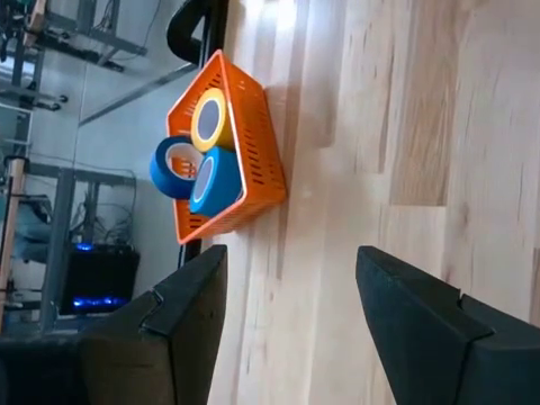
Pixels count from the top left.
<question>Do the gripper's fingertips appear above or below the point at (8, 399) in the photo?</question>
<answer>Above</answer>
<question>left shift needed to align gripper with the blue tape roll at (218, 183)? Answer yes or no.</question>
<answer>Yes</answer>
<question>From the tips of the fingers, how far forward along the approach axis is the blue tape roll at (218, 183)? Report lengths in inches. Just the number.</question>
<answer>7.5</answer>
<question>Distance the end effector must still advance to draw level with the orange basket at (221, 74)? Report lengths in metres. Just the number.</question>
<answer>0.275</answer>
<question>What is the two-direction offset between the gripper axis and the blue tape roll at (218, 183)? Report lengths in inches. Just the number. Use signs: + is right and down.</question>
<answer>(-1.8, 1.2)</answer>
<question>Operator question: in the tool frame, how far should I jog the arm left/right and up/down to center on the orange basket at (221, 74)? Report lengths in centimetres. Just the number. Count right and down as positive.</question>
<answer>(-4.9, -5.4)</answer>
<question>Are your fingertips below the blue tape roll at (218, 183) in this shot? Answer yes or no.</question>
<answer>Yes</answer>
